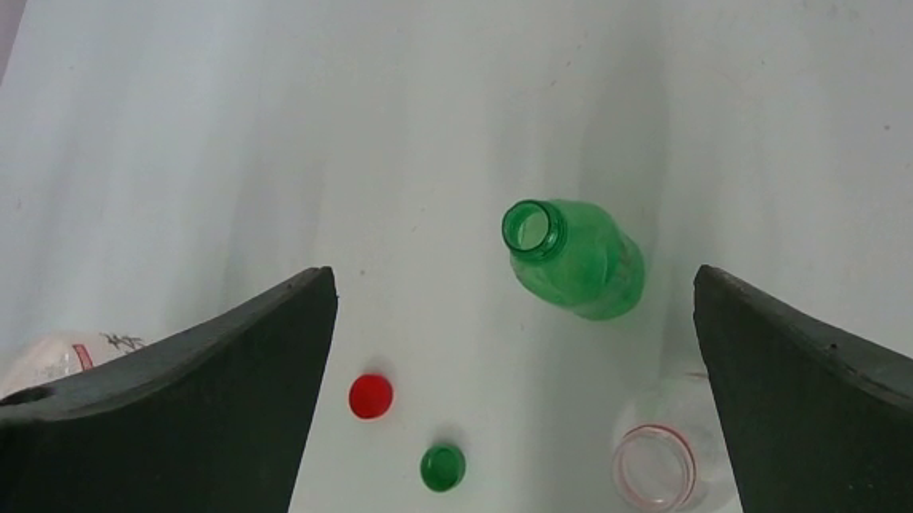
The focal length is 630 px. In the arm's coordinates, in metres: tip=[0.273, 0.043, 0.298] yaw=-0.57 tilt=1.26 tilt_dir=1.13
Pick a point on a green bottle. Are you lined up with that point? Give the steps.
Green bottle: at (576, 260)
Going straight down, the gripper lands at: (678, 369)
Gap right in the picture: about -0.028 m
Gap up in the picture: about 0.042 m
Picture right, in the arm's axes = (cos(yaw), sin(yaw)) = (cos(-0.57), sin(-0.57)) = (0.842, -0.540)
Picture up, in the arm's axes = (-sin(yaw), cos(yaw)) = (0.540, 0.842)
Move = gap right * picture right + gap up * picture up = -0.028 * (0.842, -0.540) + 0.042 * (0.540, 0.842) = (-0.001, 0.050) m
Goal = tip + move = (0.273, 0.043) + (-0.001, 0.050) = (0.272, 0.093) m
Distance to move = sqrt((-0.001)^2 + 0.050^2) = 0.050 m
Lined up (within 0.02 m)? 0.050 >= 0.02, so no
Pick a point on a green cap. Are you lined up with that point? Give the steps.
Green cap: at (443, 464)
Going straight down, the gripper lands at: (678, 369)
Gap right in the picture: about -0.166 m
Gap up in the picture: about -0.060 m
Picture right, in the arm's axes = (cos(yaw), sin(yaw)) = (cos(-0.57), sin(-0.57)) = (0.842, -0.540)
Picture up, in the arm's axes = (-sin(yaw), cos(yaw)) = (0.540, 0.842)
Move = gap right * picture right + gap up * picture up = -0.166 * (0.842, -0.540) + (-0.060) * (0.540, 0.842) = (-0.172, 0.039) m
Goal = tip + move = (0.273, 0.043) + (-0.172, 0.039) = (0.101, 0.082) m
Distance to move = sqrt((-0.172)^2 + 0.039^2) = 0.176 m
Lined up (within 0.02 m)? 0.176 >= 0.02, so no
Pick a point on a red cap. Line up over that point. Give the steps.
Red cap: at (370, 399)
Going straight down, the gripper lands at: (678, 369)
Gap right in the picture: about -0.227 m
Gap up in the picture: about -0.016 m
Picture right, in the arm's axes = (cos(yaw), sin(yaw)) = (cos(-0.57), sin(-0.57)) = (0.842, -0.540)
Picture up, in the arm's axes = (-sin(yaw), cos(yaw)) = (0.540, 0.842)
Move = gap right * picture right + gap up * picture up = -0.227 * (0.842, -0.540) + (-0.016) * (0.540, 0.842) = (-0.200, 0.109) m
Goal = tip + move = (0.273, 0.043) + (-0.200, 0.109) = (0.073, 0.152) m
Distance to move = sqrt((-0.200)^2 + 0.109^2) = 0.228 m
Lined up to begin with (within 0.02 m)? 0.228 >= 0.02, so no
